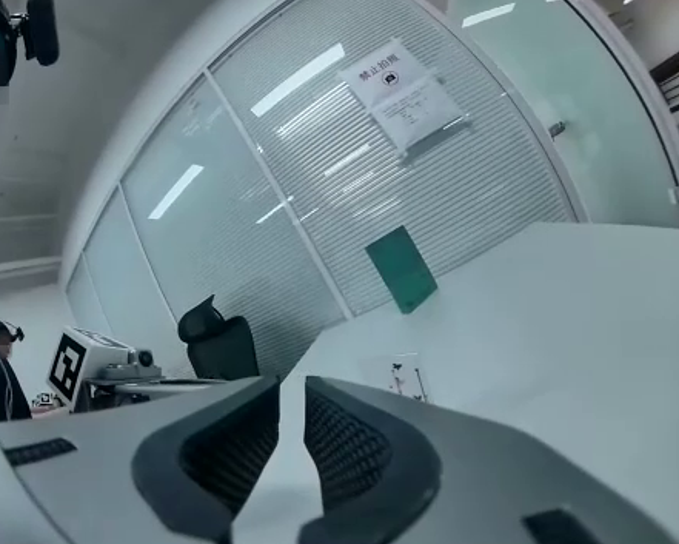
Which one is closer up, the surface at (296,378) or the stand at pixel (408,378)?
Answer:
The stand at pixel (408,378).
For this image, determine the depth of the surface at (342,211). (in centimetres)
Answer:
~98.6 cm.
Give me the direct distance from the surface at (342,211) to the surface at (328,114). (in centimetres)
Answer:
~44.8 cm.
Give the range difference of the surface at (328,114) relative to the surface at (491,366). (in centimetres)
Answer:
~57.8 cm.
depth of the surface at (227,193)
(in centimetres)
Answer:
~108.7 cm.
